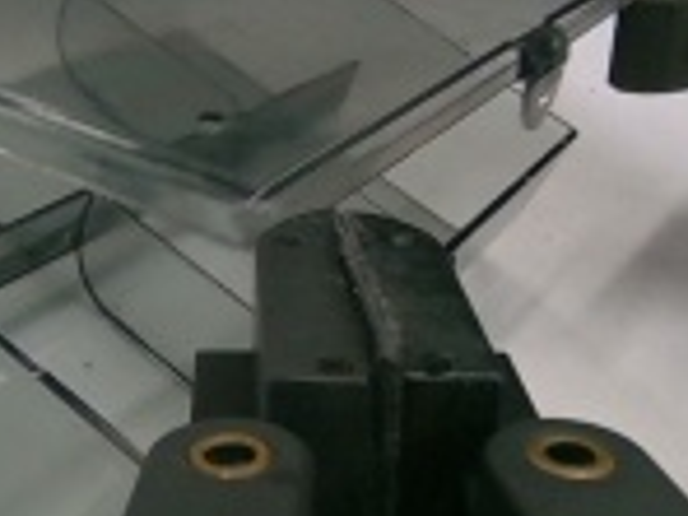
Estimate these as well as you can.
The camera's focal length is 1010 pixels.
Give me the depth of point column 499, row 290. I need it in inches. 11.3 inches
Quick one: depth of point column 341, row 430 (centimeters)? 8.0 centimeters
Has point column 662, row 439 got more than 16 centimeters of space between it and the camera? yes
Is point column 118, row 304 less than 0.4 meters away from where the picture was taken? yes
